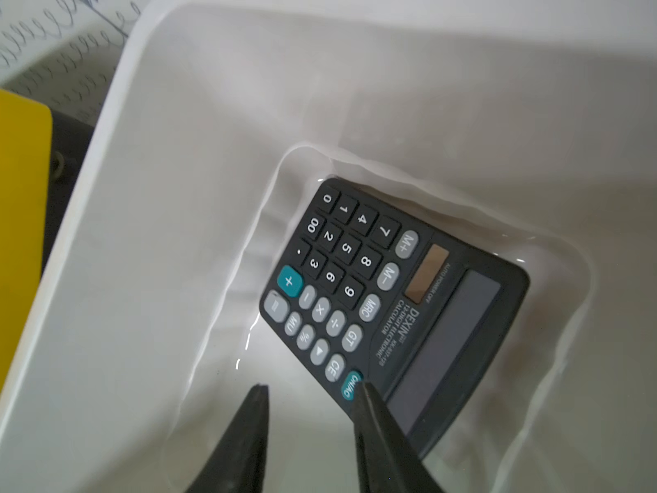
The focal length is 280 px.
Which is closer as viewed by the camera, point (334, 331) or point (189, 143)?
point (189, 143)

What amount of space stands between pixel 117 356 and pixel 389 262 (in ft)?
0.498

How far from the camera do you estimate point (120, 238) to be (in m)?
0.117

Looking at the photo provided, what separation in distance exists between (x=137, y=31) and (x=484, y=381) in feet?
0.791

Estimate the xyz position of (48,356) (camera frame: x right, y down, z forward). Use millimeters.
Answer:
(-118, 43, 108)

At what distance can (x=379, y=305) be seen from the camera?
0.531 ft

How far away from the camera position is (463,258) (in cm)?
14.6

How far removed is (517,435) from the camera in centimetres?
17.2

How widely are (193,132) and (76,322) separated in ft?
0.309

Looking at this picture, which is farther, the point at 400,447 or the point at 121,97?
the point at 121,97

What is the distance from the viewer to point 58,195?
5.84 inches

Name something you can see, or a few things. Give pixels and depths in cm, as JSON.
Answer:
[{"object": "storage box", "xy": [156, 222], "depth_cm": 12.8}, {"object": "black calculator", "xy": [382, 307], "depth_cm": 16.1}]

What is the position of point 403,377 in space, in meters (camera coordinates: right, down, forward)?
(0.039, 0.064, 0.151)

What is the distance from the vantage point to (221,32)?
0.102 meters

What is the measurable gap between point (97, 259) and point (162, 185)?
41 mm

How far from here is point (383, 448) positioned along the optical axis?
0.068m

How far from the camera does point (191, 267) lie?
0.157 metres

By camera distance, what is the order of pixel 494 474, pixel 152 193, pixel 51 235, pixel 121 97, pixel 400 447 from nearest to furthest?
pixel 400 447 < pixel 121 97 < pixel 152 193 < pixel 51 235 < pixel 494 474
